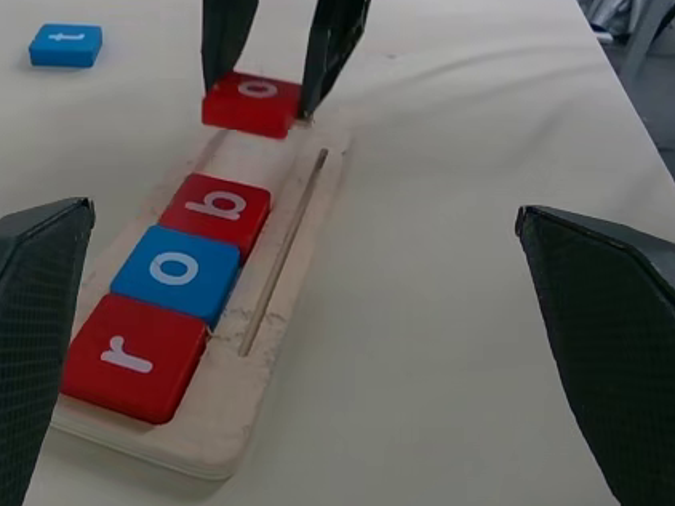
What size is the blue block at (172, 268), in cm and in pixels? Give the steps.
True size ≈ 3.1 cm
Edge pixels: (131, 254), (231, 289)
Apparent size = √((231 − 131)² + (289 − 254)²) = 106 px
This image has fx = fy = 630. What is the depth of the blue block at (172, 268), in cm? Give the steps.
Distance = focal length × true size / apparent size = 630 × 3.1 / 106 = 18.4 cm
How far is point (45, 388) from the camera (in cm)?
8.0
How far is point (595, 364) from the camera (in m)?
0.080
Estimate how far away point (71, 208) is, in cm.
9.5
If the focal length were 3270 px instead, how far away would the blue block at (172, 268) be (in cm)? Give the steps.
Distance = focal length × true size / apparent size = 3270 × 3.1 / 106 = 95.6 cm
